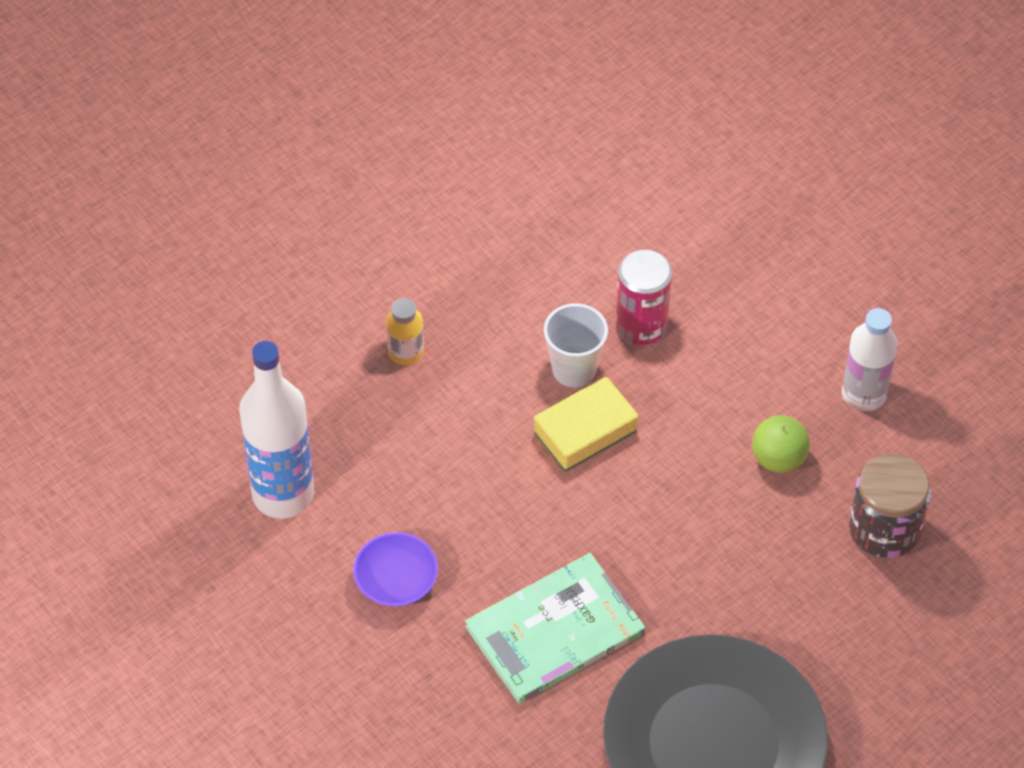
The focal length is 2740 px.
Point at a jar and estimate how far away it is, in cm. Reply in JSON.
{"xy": [889, 506], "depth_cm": 319.3}
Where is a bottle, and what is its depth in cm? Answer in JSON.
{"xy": [276, 438], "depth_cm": 315.9}
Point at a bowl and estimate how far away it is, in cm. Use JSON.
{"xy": [395, 569], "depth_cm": 326.2}
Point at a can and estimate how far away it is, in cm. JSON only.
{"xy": [643, 297], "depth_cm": 335.7}
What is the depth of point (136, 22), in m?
3.746
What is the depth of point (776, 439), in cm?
329.7
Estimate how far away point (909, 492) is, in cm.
320.3
